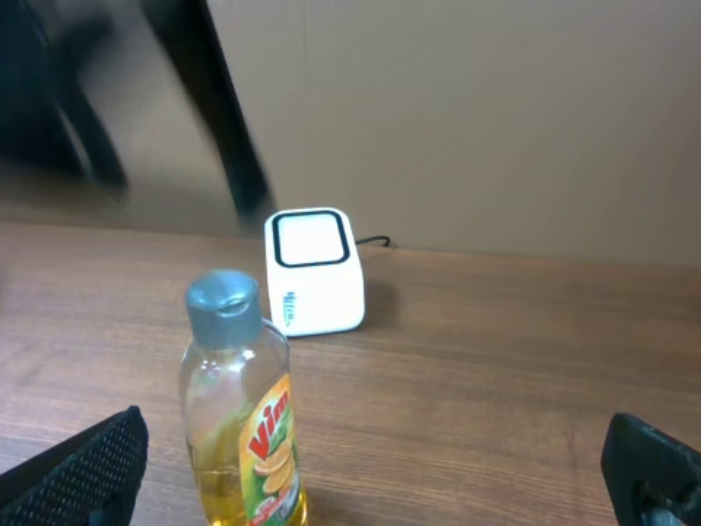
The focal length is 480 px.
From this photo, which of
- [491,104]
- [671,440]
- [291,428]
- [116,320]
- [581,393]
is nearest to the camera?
[671,440]

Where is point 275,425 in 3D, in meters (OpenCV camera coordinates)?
(-0.035, 0.077, 0.225)

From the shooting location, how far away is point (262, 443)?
22.2 cm

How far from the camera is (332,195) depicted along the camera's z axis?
634 mm

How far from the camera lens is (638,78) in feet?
1.594

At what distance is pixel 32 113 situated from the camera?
0.096m

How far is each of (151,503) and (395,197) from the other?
43.3 centimetres

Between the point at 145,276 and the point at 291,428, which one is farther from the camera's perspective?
the point at 145,276

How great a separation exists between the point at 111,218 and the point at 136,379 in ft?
1.345

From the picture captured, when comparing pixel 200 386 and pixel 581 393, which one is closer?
pixel 200 386

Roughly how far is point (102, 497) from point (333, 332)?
1.247 feet

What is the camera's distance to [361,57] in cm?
54.7

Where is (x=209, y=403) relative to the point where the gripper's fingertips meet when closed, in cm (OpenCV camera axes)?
(-6.7, 2.7, 11.7)

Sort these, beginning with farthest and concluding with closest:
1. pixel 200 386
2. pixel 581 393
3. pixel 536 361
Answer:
1. pixel 536 361
2. pixel 581 393
3. pixel 200 386

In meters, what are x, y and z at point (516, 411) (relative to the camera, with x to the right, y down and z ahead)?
(0.127, 0.113, 0.355)

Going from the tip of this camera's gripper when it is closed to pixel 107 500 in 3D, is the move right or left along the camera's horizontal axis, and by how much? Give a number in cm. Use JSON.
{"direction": "left", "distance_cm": 4.7}

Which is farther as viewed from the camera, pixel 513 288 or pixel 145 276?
pixel 145 276

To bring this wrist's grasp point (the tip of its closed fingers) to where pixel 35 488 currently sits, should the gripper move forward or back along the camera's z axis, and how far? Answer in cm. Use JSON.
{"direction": "back", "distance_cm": 2.8}

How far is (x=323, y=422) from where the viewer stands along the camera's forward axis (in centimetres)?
35.4

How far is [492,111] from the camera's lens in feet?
1.765

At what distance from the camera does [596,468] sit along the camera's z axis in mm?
305

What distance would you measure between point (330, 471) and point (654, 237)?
1.593 ft

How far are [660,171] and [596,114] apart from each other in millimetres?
102

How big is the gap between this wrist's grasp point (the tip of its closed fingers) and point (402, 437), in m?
0.262

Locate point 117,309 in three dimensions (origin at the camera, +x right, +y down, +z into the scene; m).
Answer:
(-0.248, 0.049, 0.518)

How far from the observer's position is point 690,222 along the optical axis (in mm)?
539

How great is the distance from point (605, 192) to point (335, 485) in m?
0.458
